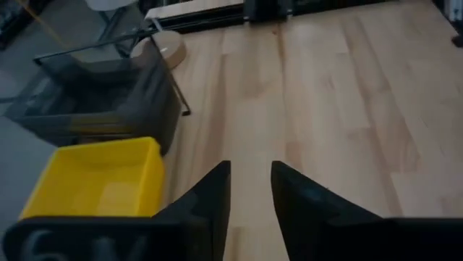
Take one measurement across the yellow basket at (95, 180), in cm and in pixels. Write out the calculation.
Actual span ~ 17.3 cm
Edges: (39, 179), (164, 176)
Span in the image = sqrt((164 - 39)**2 + (179 - 176)**2) = 125 px
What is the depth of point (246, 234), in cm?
31.9
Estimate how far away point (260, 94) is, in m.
0.48
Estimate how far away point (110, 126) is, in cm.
32.3
